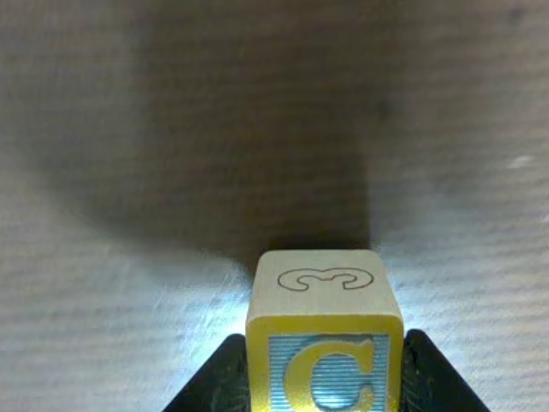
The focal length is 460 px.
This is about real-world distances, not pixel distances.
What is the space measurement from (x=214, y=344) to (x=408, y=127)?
0.075 metres

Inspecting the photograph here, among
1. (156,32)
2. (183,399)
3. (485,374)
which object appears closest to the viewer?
(183,399)

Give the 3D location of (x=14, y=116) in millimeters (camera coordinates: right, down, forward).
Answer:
(-59, -21, 111)

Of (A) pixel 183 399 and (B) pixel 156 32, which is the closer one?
(A) pixel 183 399

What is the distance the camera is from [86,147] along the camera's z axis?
112mm

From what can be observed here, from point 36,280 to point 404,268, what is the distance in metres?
0.093

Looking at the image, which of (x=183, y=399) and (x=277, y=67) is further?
(x=277, y=67)

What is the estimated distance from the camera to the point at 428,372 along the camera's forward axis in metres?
0.074

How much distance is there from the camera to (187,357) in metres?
0.125

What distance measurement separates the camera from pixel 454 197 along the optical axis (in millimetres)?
114

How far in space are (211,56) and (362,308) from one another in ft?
0.214

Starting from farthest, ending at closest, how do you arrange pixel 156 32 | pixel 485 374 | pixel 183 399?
pixel 485 374, pixel 156 32, pixel 183 399

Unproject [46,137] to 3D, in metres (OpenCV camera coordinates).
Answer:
(-0.053, -0.016, 0.112)

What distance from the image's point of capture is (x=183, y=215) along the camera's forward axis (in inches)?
4.57

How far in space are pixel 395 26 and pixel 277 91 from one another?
31mm

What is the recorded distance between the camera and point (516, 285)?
4.73 inches

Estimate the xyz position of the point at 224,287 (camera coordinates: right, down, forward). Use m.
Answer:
(-0.012, 0.021, 0.121)

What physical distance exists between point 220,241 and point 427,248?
0.174 feet

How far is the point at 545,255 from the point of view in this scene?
4.65 inches

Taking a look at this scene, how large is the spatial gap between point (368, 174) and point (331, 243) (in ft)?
0.065

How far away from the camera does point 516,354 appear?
125mm

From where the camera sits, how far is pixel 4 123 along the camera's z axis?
0.111m

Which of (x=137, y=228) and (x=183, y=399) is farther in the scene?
(x=137, y=228)
